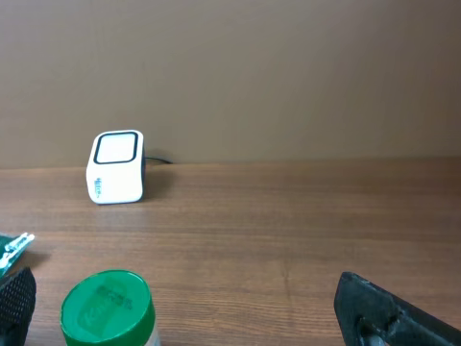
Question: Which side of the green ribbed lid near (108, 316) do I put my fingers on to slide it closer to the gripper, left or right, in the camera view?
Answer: left

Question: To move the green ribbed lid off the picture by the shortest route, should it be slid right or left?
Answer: left

